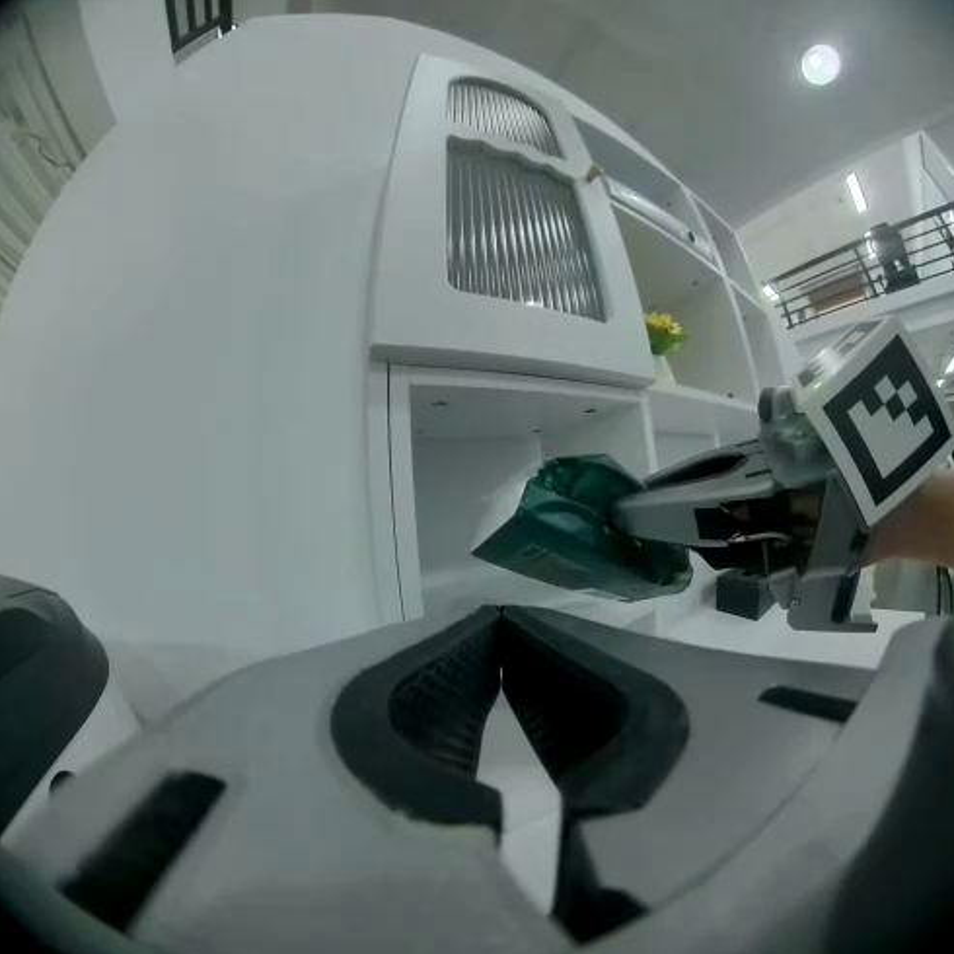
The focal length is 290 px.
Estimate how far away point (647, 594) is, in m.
0.194
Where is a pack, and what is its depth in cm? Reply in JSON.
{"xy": [575, 534], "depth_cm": 17.4}
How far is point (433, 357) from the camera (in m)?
0.215
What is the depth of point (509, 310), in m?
0.236
